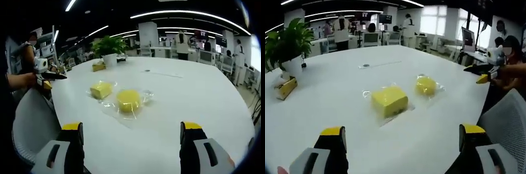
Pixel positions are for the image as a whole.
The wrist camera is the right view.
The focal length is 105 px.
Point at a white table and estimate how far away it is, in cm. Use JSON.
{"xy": [331, 88], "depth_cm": 34.8}
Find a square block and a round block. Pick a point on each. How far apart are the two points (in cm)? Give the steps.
Square block: at (389, 100), depth ~ 27.1 cm
Round block: at (426, 84), depth ~ 36.7 cm
Difference in the image plane ~ 12.5 cm
Depth difference = 36.7 - 27.1 = 9.6 cm
Total distance = sqrt(difference in the image plane**2 + depth difference**2) = sqrt(12.5**2 + 9.6**2) = 15.8 cm
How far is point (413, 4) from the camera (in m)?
5.33
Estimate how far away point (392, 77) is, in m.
0.49
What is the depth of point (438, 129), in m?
0.24
